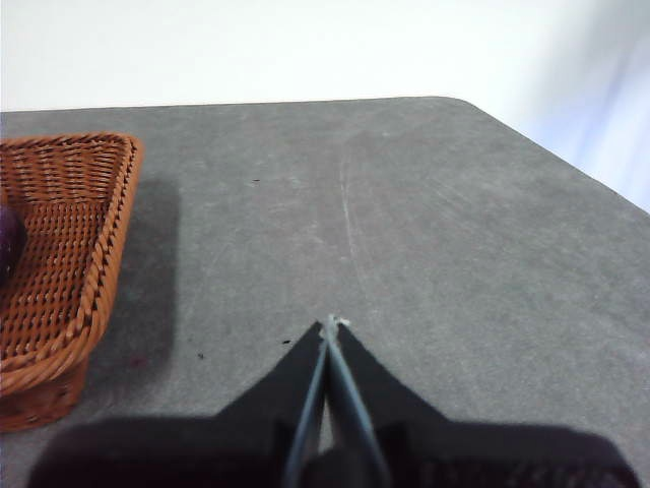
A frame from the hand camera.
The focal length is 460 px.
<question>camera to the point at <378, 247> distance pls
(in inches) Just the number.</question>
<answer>15.7</answer>
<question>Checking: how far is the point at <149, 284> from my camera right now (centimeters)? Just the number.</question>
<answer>34.4</answer>
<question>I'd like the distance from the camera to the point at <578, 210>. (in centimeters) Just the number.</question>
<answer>47.0</answer>
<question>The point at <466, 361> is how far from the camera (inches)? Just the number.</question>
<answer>11.5</answer>
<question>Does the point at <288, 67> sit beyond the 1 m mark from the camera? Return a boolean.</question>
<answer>False</answer>
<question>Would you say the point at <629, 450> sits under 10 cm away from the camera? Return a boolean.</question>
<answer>False</answer>
